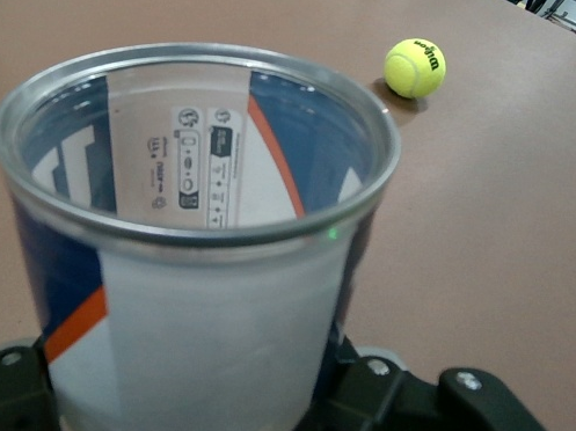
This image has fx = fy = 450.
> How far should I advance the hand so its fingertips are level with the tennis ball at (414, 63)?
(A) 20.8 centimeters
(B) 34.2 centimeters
B
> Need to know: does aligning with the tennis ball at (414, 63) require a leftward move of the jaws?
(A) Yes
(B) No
B
